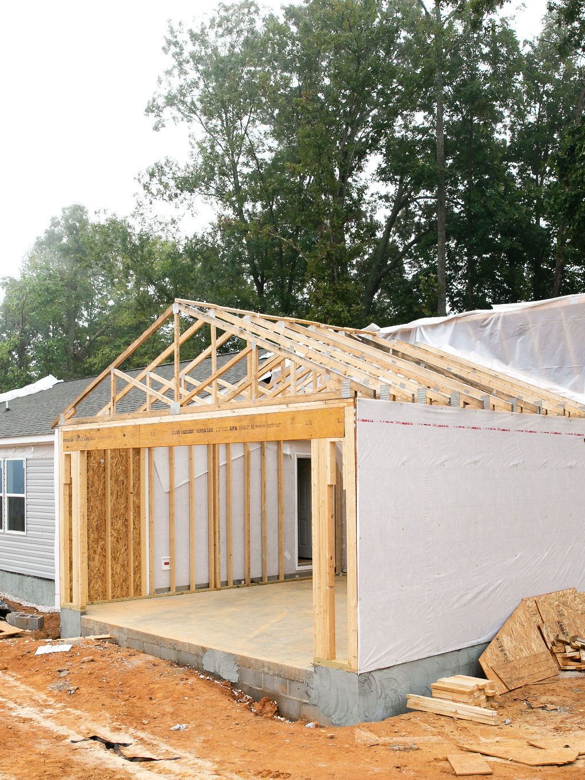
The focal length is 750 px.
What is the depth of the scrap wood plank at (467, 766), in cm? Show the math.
Opposite edges: (447, 756), (492, 772)
Real size ≈ 33.2 cm
Size in pixels = sqrt((492 - 447)^2 + (772 - 756)^2) = 48 px
Distance = focal length * real size / size in pixels = 750 * 33.2 / 48 = 518.8 cm
